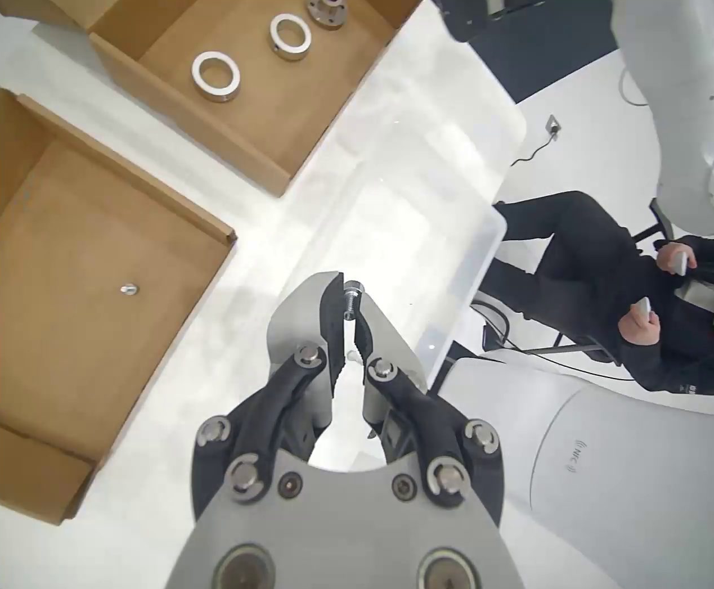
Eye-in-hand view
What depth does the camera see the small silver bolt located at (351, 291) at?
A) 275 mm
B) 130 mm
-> B) 130 mm
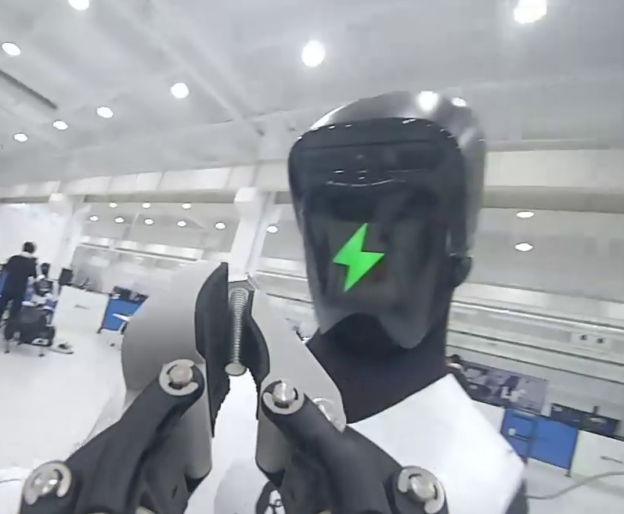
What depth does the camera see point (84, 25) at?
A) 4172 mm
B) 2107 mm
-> A) 4172 mm
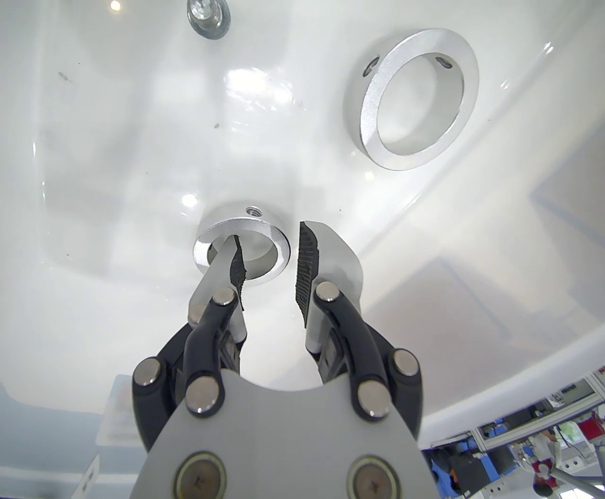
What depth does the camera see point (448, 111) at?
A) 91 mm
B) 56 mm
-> A) 91 mm
